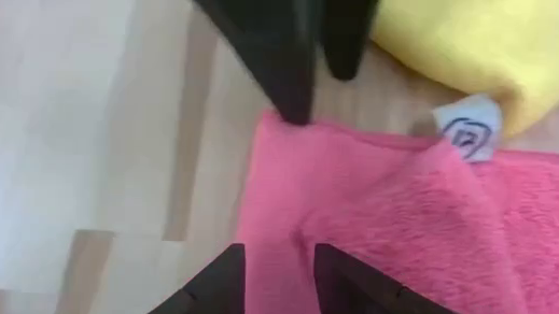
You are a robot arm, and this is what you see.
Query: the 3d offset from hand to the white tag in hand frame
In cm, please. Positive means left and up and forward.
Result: -7.2, +3.7, +3.4
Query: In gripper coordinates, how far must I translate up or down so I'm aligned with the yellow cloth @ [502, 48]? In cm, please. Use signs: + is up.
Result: +6.2
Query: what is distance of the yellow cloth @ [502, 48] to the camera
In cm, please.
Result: 13.3
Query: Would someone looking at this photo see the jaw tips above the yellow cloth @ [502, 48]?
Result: no
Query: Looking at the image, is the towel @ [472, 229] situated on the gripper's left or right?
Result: right
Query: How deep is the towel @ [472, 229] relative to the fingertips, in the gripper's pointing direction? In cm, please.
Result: 1.3
